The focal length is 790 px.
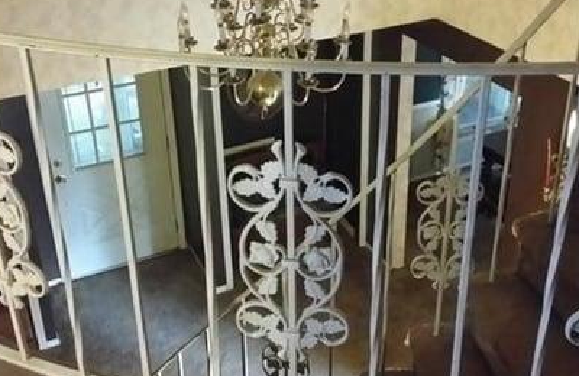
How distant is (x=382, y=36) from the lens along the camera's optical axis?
6031mm

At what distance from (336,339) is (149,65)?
2.71 m

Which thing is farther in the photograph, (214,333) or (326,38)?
(326,38)

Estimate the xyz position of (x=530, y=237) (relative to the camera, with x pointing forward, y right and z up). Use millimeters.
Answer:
(2658, 810, -168)

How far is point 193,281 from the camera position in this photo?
6.54 m

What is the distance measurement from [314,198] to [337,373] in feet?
13.7

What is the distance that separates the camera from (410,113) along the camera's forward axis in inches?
246

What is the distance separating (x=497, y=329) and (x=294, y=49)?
1288mm

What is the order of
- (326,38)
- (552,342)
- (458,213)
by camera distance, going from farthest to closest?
(326,38) > (458,213) > (552,342)

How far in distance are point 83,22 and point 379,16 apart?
1839 millimetres

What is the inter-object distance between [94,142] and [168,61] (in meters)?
4.88

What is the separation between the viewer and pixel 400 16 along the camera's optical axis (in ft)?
16.4

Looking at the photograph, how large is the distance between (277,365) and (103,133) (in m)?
4.30

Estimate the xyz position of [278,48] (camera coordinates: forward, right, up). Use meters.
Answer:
(3.20, -0.04, 0.56)

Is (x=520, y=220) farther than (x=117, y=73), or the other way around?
(x=117, y=73)

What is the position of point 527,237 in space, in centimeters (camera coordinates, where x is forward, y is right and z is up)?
(266, 80, -17)

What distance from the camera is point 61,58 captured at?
4.12m

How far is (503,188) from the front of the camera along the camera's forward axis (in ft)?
8.90

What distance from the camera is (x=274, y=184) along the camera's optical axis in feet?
5.10

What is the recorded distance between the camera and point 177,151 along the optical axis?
255 inches

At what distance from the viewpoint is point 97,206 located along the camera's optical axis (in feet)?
21.2

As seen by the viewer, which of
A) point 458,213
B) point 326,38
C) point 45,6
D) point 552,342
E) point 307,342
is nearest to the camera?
point 307,342

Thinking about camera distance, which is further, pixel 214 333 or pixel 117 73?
pixel 117 73
